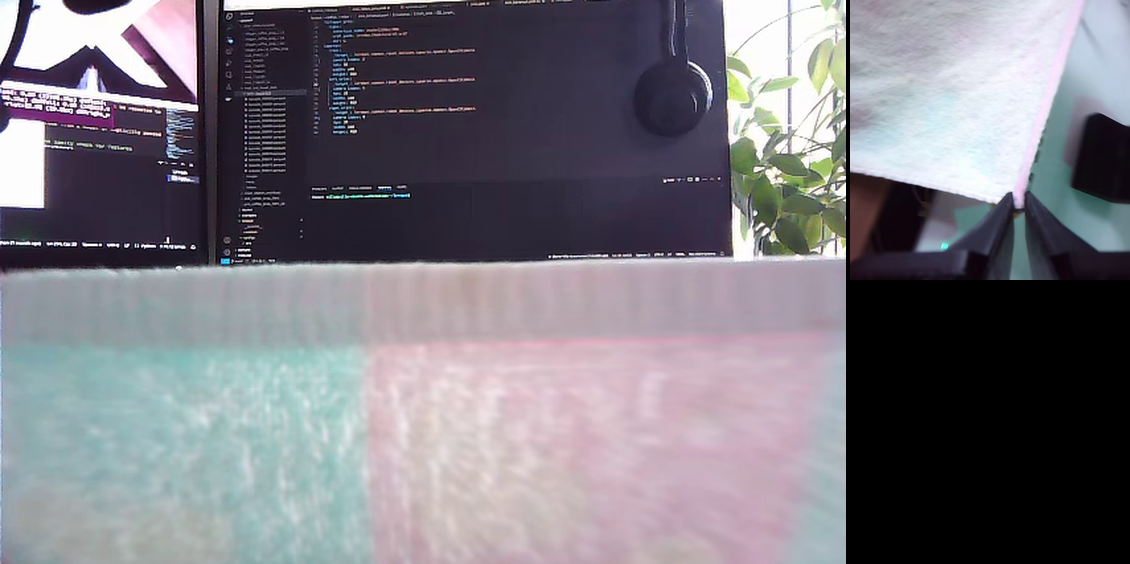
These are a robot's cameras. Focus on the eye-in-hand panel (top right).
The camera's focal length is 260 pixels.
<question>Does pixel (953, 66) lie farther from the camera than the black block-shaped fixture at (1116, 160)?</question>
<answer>No.</answer>
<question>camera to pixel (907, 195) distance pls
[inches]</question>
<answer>Approximately 8.4 inches.</answer>
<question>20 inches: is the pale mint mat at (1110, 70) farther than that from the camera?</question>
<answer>No.</answer>
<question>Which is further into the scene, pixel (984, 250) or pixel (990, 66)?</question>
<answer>Pixel (990, 66).</answer>
